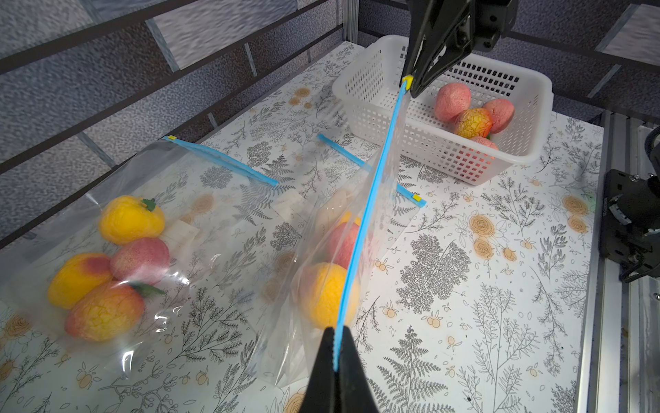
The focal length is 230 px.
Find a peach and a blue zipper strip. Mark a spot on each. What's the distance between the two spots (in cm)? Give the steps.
Peach: at (141, 263), depth ≈ 29.9 cm
Blue zipper strip: at (214, 155), depth ≈ 45.1 cm
Gap in the image plane ≈ 16.1 cm
Depth gap = 45.1 - 29.9 = 15.2 cm
Distance = √(gap in the image plane² + depth gap²) = √(16.1² + 15.2²) = 22.1 cm
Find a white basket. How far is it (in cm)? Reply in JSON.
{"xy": [365, 86], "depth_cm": 51.2}
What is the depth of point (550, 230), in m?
0.380
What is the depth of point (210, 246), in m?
0.371
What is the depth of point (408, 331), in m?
0.304
